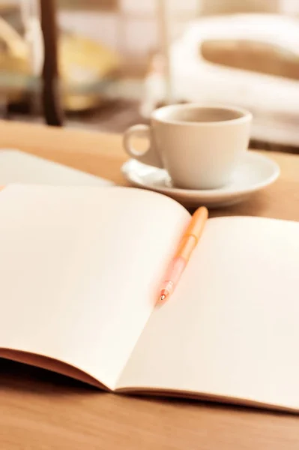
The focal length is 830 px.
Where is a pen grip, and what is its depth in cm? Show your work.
Location: (175, 270)
Endpoints: (167, 282), (182, 258)
Span in the image = sqrt((182 - 167)**2 + (282 - 258)**2) = 28 px
Physical span ~ 2.1 cm
Depth = focal length * physical span / span in the image = 830 * 2.1 / 28 = 62.2 cm
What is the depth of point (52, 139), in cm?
100.4
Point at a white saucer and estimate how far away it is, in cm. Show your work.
Location: (225, 196)
Endpoints: (130, 182), (277, 176)
Span in the image = sqrt((277 - 130)**2 + (182 - 176)**2) = 147 px
Physical span ~ 14.4 cm
Depth = focal length * physical span / span in the image = 830 * 14.4 / 147 = 81.3 cm
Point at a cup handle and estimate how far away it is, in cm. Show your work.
Location: (148, 152)
Endpoints: (130, 127), (161, 168)
Span in the image = sqrt((161 - 130)**2 + (168 - 127)**2) = 51 px
Physical span ~ 5.1 cm
Depth = focal length * physical span / span in the image = 830 * 5.1 / 51 = 83.0 cm
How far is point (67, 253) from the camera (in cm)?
61.8
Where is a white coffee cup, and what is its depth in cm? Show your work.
Location: (194, 142)
Endpoints: (124, 144), (248, 141)
Span in the image = sqrt((248 - 124)**2 + (144 - 141)**2) = 124 px
Physical span ~ 11.6 cm
Depth = focal length * physical span / span in the image = 830 * 11.6 / 124 = 77.6 cm
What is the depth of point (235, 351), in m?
0.553
